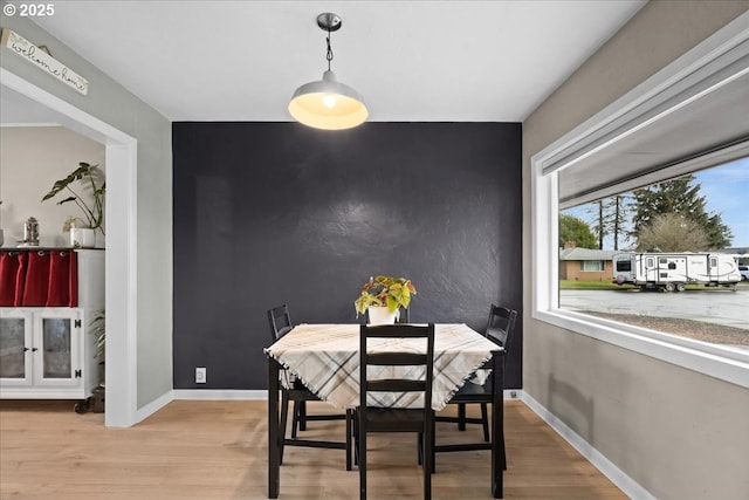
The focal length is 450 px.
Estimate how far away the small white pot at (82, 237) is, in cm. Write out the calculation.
Opposite edges: (69, 237), (96, 237)
Real size: about 23.5 cm
Apparent size = 96 - 69 = 27 px
Distance = focal length * real size / apparent size = 450 * 23.5 / 27 = 391.7 cm
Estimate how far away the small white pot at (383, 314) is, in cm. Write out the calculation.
Opposite edges: (367, 316), (399, 314)
Real size: about 21.4 cm
Apparent size = sqrt((399 - 367)^2 + (316 - 314)^2) = 32 px
Distance = focal length * real size / apparent size = 450 * 21.4 / 32 = 300.9 cm
